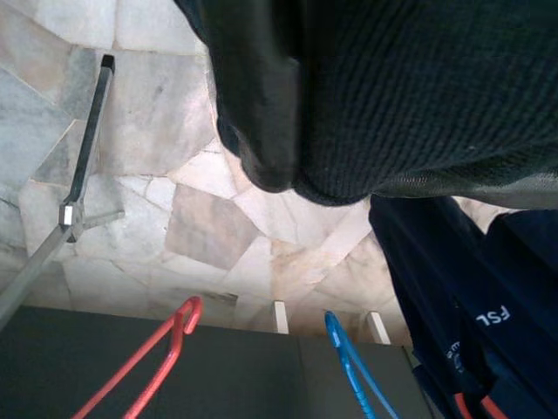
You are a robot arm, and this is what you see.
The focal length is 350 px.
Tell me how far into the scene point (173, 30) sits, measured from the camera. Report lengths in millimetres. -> 740 millimetres
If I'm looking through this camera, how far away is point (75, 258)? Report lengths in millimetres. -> 1019 millimetres
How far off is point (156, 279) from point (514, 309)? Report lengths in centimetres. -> 96.1 centimetres
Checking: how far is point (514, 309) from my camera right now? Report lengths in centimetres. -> 46.8 centimetres
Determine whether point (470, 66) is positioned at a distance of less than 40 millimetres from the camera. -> No
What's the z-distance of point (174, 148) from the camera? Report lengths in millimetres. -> 880 millimetres
